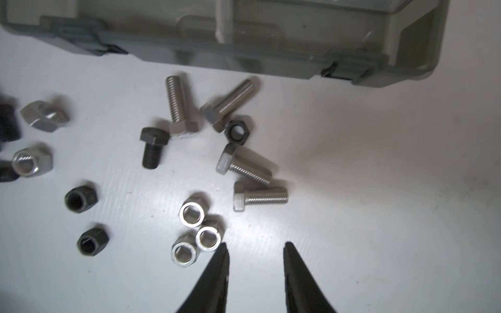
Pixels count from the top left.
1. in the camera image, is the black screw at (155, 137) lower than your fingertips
No.
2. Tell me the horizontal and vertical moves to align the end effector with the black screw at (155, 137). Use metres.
Left: 0.084 m / up: 0.033 m.
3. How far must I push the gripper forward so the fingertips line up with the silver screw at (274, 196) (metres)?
0.064 m.
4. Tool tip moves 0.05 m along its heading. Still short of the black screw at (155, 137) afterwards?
Yes.
